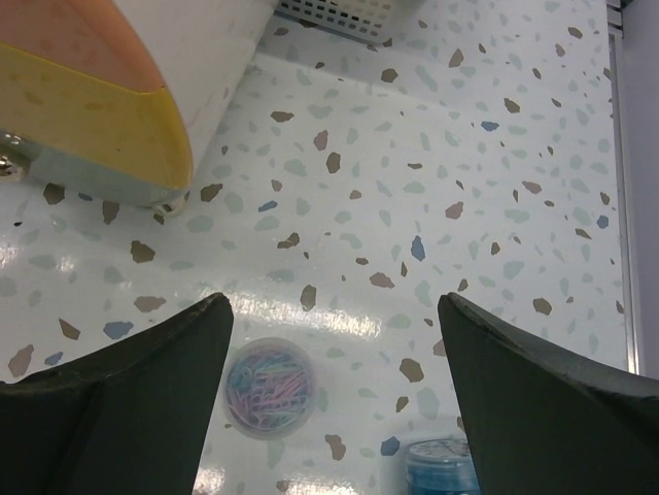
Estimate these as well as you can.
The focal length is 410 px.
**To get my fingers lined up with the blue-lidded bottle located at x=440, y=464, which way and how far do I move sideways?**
Probably 6.5 centimeters to the right.

